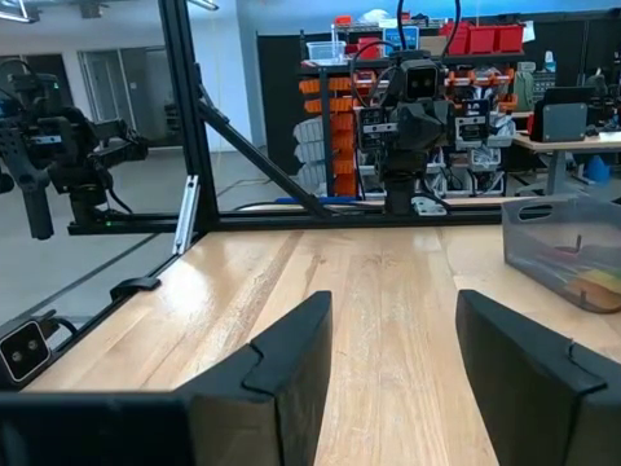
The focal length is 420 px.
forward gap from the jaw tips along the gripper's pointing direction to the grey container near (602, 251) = 30 cm
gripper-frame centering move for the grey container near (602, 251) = right: 24 cm / down: 11 cm
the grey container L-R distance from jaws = right: 24 cm
